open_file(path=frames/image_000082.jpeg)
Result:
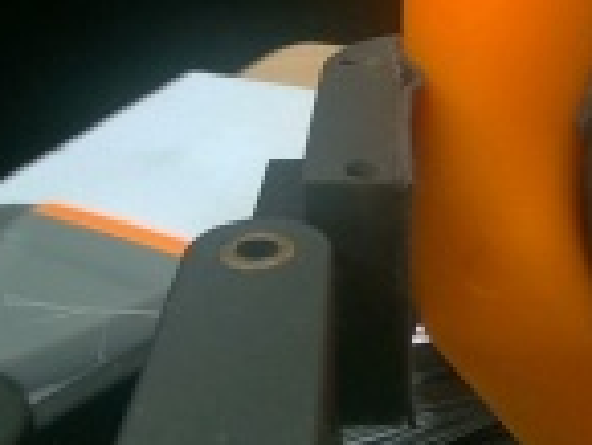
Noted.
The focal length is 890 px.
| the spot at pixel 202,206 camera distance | 51.1cm |
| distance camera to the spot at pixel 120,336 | 40.3cm |
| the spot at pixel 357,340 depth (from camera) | 7.7cm |
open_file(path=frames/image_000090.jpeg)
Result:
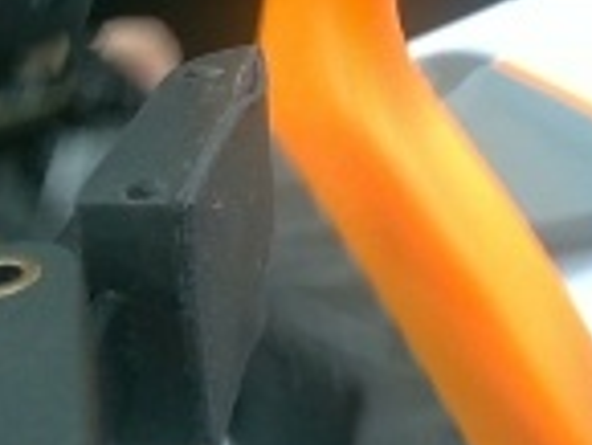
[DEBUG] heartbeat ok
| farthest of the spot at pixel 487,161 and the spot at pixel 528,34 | the spot at pixel 528,34 |
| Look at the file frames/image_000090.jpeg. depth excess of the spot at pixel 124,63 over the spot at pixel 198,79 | 11.1cm |
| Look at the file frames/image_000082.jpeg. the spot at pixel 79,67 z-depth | 119.2cm |
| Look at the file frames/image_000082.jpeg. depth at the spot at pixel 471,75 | 8.7cm |
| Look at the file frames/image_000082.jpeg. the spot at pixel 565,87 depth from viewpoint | 8.7cm |
